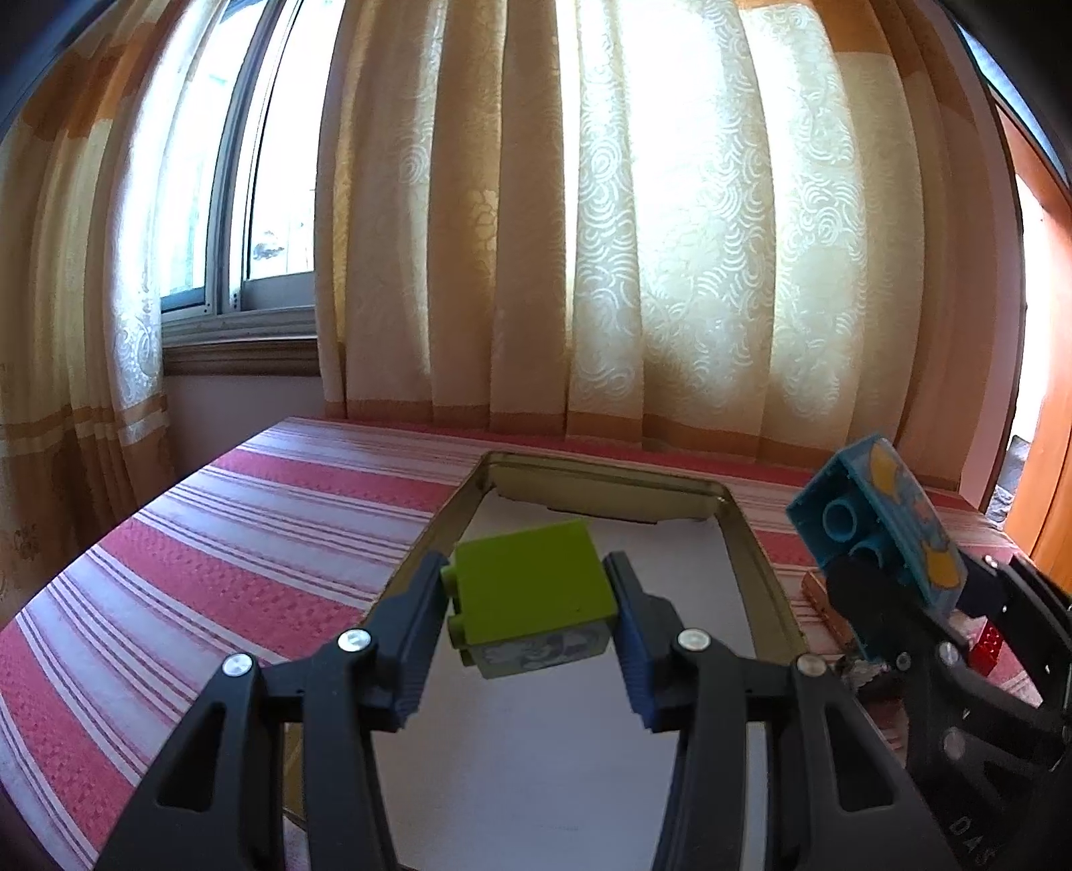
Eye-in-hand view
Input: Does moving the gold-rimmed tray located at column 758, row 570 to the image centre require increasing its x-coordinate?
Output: no
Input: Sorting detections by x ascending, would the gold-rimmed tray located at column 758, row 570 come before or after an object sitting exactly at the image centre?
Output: after
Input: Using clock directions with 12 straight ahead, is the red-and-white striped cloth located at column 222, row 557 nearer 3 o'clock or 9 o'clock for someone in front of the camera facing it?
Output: 3 o'clock
